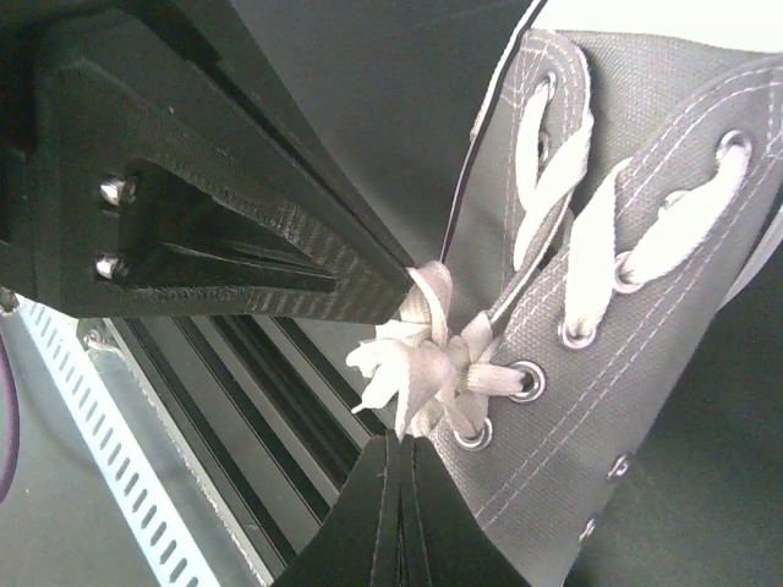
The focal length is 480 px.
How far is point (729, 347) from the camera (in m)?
0.135
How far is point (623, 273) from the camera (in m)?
0.101
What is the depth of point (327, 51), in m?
0.214
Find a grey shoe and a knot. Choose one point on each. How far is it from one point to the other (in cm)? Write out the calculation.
Grey shoe: at (649, 137), depth ~ 10.1 cm
Knot: at (442, 376), depth ~ 10.5 cm
Offset in the image plane ~ 6.8 cm
Depth offset = 10.5 - 10.1 = 0.4 cm
Distance = sqrt(offset in the image plane**2 + depth offset**2) = sqrt(6.8**2 + 0.4**2) = 6.8 cm
